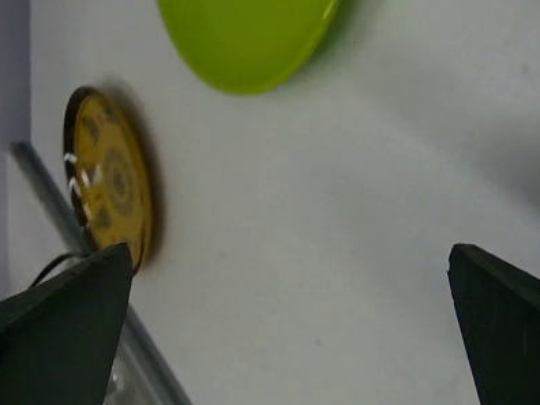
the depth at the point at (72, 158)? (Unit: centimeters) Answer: It's roughly 46 cm from the lens.
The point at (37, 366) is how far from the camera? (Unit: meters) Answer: Depth: 0.10 m.
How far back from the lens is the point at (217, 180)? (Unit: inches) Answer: The depth is 12 in.
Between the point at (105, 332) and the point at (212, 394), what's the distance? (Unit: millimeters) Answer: The distance is about 259 mm.
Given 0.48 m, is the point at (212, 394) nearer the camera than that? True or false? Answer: true
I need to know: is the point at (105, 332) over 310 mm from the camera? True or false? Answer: false
